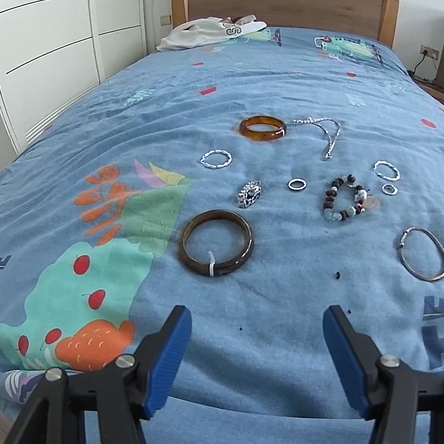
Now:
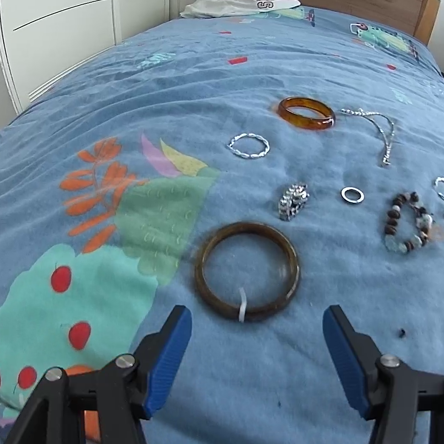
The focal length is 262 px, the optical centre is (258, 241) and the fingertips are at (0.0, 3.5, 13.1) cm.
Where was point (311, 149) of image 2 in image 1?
[265, 155]
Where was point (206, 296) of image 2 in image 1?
[187, 261]
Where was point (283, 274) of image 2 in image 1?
[242, 242]
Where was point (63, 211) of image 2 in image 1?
[79, 220]
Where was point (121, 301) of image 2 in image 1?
[128, 271]
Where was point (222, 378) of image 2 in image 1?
[198, 312]
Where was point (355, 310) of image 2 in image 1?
[298, 263]
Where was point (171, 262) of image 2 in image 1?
[162, 243]
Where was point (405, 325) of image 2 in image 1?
[341, 270]
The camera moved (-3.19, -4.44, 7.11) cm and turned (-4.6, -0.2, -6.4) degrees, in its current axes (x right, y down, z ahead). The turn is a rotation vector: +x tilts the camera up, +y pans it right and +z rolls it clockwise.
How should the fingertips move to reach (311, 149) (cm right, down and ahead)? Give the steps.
Match in image 1: (265, 155)
Lens distortion: too large to triangulate
Depth by eye ~ 26.3 cm
Right of the camera ~ 5.7 cm
Down from the camera ~ -9.8 cm
From the fingertips = (right, down, depth) - fingertips = (5.7, -9.8, 26.3) - (0.0, 3.5, 13.1) = (5.7, -13.3, 13.2) cm
Between the fingers? no
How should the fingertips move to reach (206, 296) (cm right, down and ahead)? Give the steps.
Match in image 1: (187, 261)
Lens distortion: small
With the camera's turn undone = (187, 261) rotated by (4.6, 0.2, 6.4) degrees = (187, 232)
Shift in y = 232 - 296 = -64 px
Pixels from centre = 232 - 241 = -9 px
Depth = (focal length * move down - pixels from centre * move ahead) / shift = (262 * (-4.44) - (-9) * 7.11) / (-64) = (-1163.28 - (-63.99)) / (-64) = -1099.29 / (-64) = 17.2 cm
Right of the camera ~ -3.5 cm
Down from the camera ~ 3.8 cm
From the fingertips = (right, down, depth) - fingertips = (-3.5, 3.8, 17.2) - (0.0, 3.5, 13.1) = (-3.5, 0.3, 4.1) cm
Between the fingers? no
